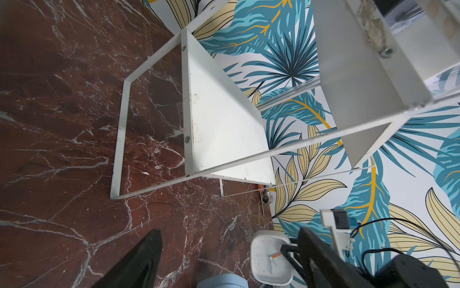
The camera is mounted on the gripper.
(1) For a student exercise: find the displacement, in the gripper frame, from the fingertips to the white clock. (Unit: inches)
Solution: 3.8 inches to the right, 12.5 inches down, 5.6 inches forward.
